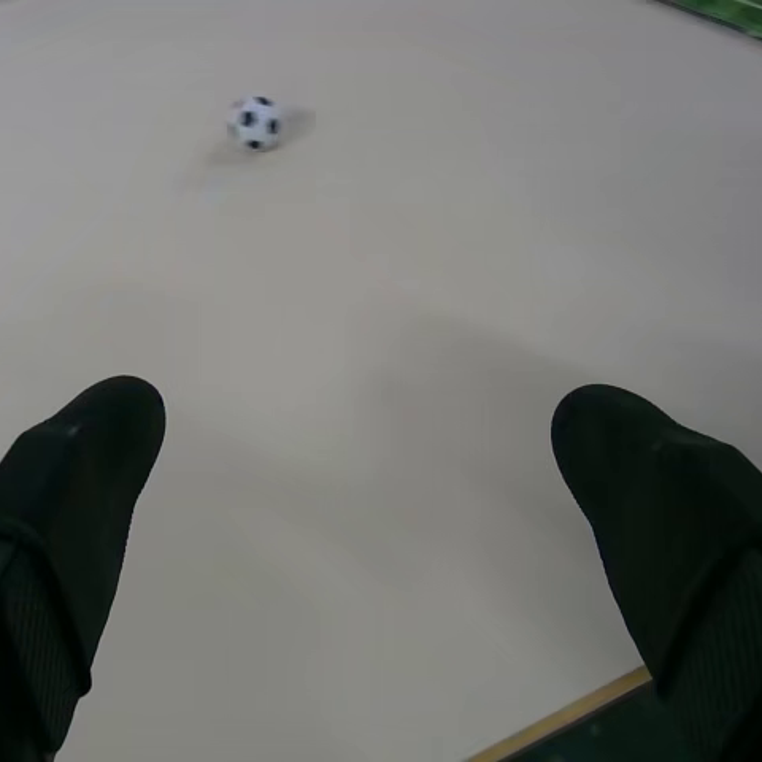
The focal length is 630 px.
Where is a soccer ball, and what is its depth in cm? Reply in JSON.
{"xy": [254, 123], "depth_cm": 29.3}
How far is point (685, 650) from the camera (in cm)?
7.1
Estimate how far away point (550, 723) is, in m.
0.126
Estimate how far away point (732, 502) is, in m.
0.067
